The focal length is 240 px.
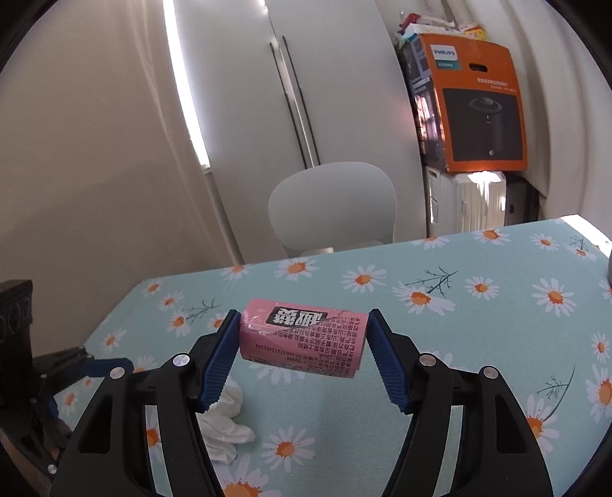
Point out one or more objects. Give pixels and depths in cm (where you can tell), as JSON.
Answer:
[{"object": "white chair", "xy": [333, 207], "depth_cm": 69.4}, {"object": "daisy tablecloth", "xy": [478, 344], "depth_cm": 14.8}, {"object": "pink roll", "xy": [302, 344], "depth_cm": 10.4}, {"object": "orange box", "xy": [478, 107]}]

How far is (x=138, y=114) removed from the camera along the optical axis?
47.9cm

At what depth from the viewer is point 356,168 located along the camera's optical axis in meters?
0.67

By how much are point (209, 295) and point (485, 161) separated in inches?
38.03

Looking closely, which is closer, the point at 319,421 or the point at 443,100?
the point at 319,421

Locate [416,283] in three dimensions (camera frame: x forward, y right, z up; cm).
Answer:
(24.3, 13.1, -3.2)

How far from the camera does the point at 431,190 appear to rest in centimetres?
92.8

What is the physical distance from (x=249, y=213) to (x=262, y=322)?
111.1 centimetres

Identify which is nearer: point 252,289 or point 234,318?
point 234,318

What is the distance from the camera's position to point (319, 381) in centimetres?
17.3

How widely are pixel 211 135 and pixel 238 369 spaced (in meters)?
1.12

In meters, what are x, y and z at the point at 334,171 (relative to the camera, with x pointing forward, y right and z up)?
(0.687, 0.103, 0.257)

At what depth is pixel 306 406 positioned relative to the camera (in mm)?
154

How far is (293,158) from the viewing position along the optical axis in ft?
3.29

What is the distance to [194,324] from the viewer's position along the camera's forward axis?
281mm

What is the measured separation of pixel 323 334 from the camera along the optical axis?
104mm

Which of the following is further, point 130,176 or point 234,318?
point 130,176

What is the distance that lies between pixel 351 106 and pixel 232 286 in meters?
0.90
